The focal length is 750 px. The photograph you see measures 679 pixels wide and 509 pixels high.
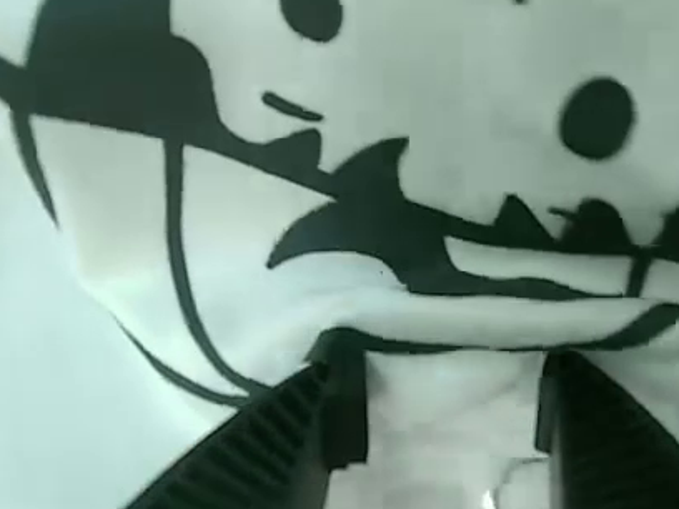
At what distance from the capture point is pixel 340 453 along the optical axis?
12.3 centimetres

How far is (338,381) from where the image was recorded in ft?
0.403

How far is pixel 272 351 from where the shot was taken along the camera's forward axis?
14.1cm

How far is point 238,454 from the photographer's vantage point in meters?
0.106

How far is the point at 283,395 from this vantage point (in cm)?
11.8

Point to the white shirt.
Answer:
(425, 97)
